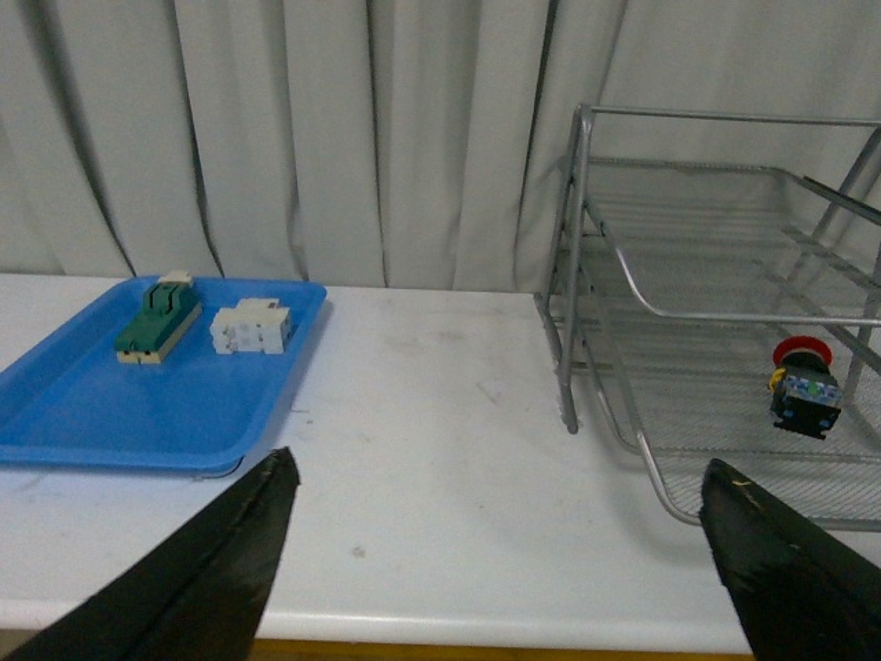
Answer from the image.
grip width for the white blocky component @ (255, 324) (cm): 8.4
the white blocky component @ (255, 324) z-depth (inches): 23.3
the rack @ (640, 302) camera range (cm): 37.9
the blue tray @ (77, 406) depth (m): 0.520
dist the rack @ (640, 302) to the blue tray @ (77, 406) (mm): 513
